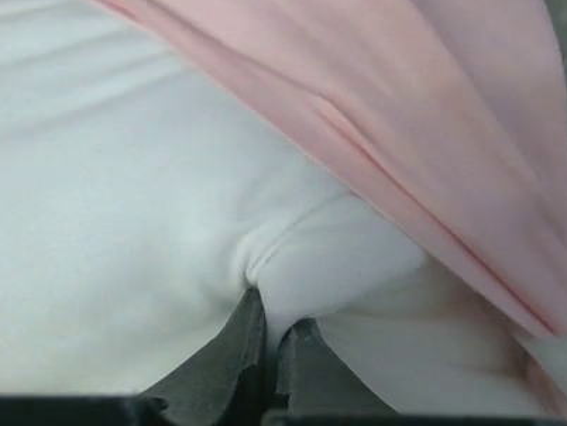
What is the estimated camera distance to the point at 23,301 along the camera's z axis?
16.7cm

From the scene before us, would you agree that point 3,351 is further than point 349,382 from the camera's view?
Yes

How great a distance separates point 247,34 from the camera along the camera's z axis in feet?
0.53

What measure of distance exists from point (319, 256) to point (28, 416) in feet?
0.37

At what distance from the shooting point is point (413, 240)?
146 mm

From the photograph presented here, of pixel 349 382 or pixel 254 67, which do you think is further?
pixel 254 67

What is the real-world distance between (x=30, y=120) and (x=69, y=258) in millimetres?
45

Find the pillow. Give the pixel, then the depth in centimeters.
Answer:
(37, 206), 16.7 centimeters

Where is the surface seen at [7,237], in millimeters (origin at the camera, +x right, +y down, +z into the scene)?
(-82, 8, 167)

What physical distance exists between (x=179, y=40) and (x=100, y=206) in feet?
0.18

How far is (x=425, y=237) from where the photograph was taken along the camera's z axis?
5.66 inches

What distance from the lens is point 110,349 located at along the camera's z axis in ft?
0.55

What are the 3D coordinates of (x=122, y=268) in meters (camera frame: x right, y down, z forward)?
(-0.047, 0.016, 0.162)

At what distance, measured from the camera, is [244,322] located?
11.7 cm

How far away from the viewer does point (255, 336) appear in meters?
0.11

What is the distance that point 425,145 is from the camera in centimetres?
14.9
